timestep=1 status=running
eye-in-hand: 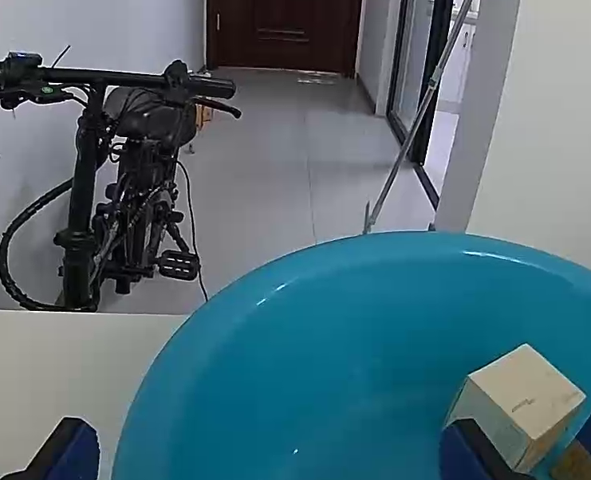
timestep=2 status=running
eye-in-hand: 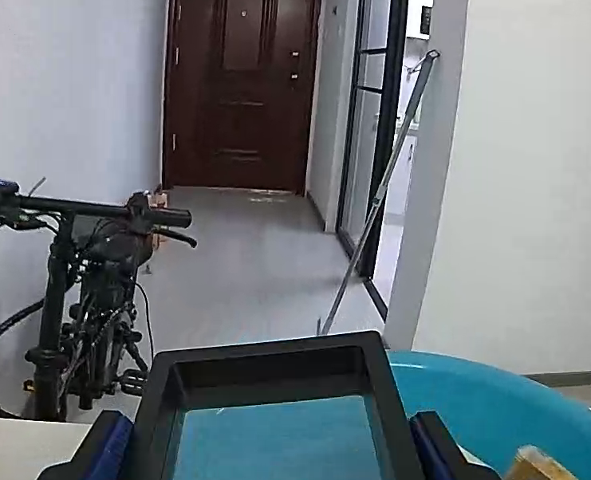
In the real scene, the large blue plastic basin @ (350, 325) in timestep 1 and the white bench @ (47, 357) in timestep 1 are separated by 21 cm, point to point.
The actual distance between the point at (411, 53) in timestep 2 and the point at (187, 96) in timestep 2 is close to 213 cm.
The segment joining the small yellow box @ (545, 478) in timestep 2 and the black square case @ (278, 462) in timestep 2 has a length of 25 cm.
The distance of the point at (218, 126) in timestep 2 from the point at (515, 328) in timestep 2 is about 297 cm.
